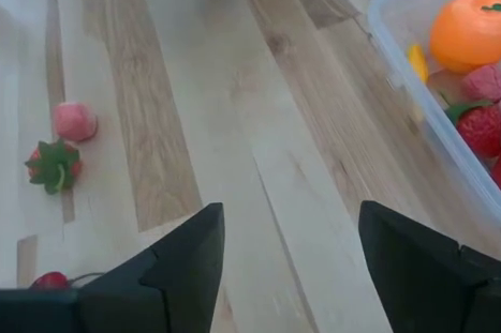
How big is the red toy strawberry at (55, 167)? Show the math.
True size ≈ 3.2 cm
Edges: (33, 153), (75, 179)
Apparent size = √((75 − 33)² + (179 − 153)²) = 49 px
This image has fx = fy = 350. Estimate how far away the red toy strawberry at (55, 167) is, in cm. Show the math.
Depth = focal length × true size ÷ apparent size = 350 × 3.2 ÷ 49 = 22.9 cm
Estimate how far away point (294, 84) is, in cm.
27.1
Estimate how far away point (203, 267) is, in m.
0.078
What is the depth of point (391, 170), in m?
0.229
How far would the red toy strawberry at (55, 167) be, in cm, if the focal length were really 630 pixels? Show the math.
Depth = focal length × true size ÷ apparent size = 630 × 3.2 ÷ 49 = 41.1 cm
